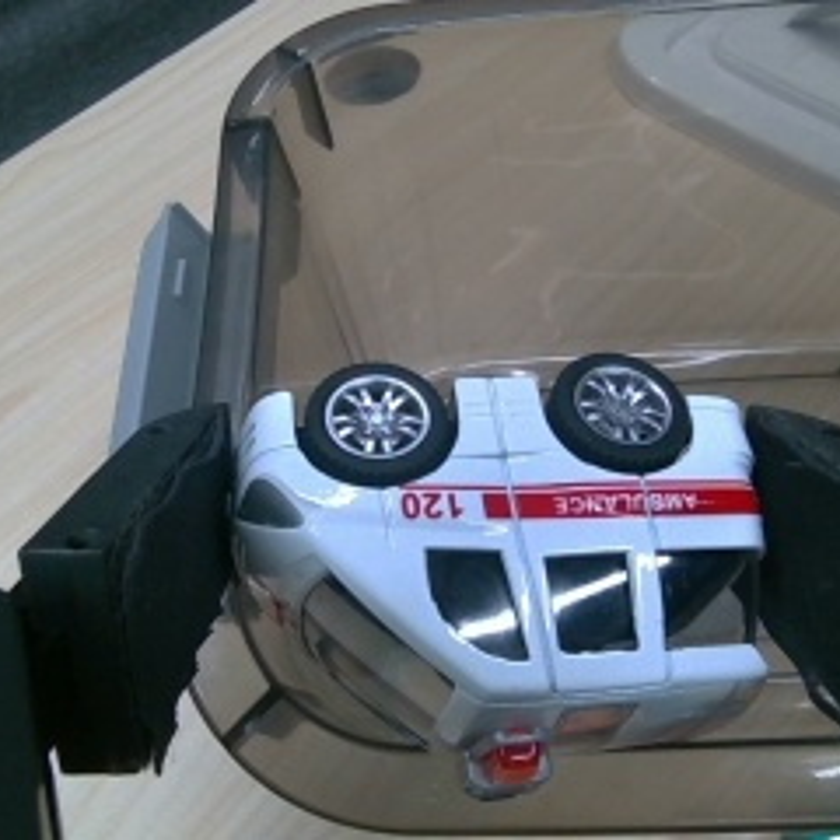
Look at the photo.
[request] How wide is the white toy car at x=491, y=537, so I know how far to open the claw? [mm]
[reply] 57 millimeters
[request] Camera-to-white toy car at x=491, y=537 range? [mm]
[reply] 85 millimeters
